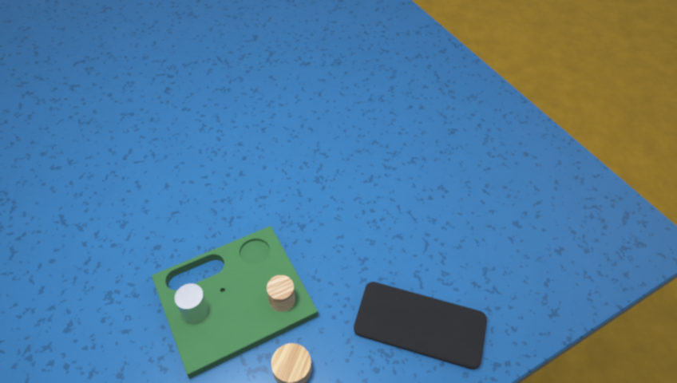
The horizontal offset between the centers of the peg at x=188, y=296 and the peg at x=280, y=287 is 98mm.
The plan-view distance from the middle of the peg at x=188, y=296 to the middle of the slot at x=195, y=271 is 53mm.
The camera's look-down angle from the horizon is 52°.
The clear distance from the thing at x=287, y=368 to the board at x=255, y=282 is 21mm.
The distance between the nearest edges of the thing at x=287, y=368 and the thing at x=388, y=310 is 60mm.
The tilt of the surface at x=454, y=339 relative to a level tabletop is 0°.
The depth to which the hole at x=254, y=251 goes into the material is 5mm.
